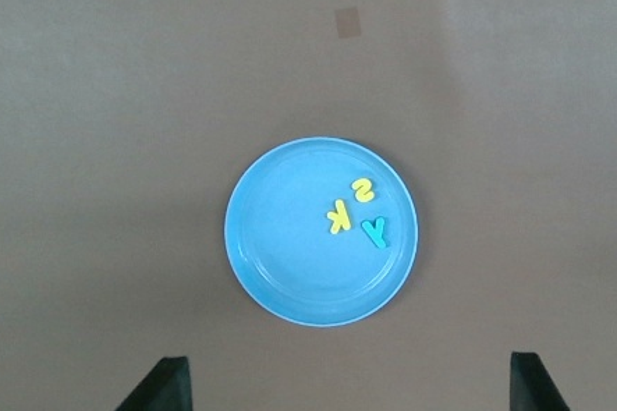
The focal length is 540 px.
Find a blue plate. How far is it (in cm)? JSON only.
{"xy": [322, 216], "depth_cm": 56.9}
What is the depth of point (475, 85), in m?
0.562
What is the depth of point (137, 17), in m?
0.551
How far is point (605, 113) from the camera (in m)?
0.566
